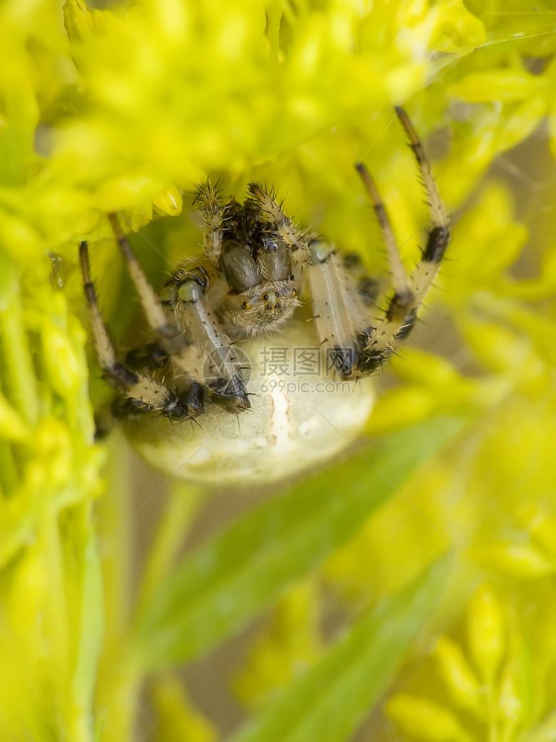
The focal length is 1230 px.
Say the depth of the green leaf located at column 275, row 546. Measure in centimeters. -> around 5.8 cm
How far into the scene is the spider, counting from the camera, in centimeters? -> around 6.0 cm
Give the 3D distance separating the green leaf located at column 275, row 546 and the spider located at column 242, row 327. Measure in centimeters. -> around 1.1 cm
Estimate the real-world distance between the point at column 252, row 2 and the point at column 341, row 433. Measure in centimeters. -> around 2.3 cm
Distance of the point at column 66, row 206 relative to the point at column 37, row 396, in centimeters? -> around 0.8 cm
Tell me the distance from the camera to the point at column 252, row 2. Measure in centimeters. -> around 4.1 cm
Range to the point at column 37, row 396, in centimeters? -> around 4.6 cm
